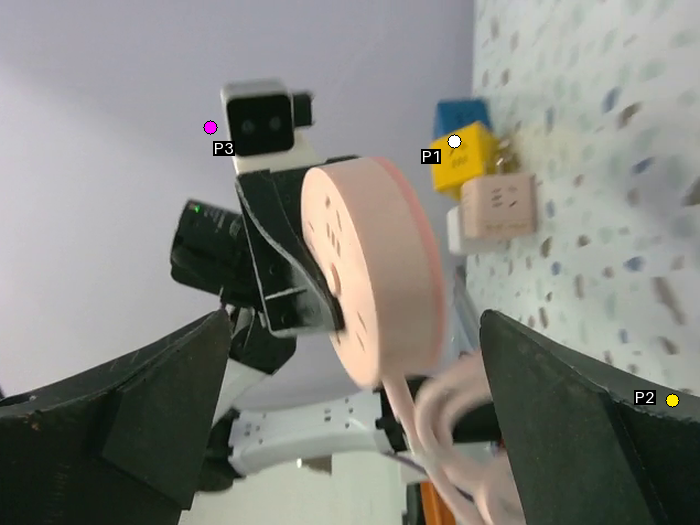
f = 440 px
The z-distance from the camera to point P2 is 3 inches.
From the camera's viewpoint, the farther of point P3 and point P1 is point P3.
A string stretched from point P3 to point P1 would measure 15 inches.
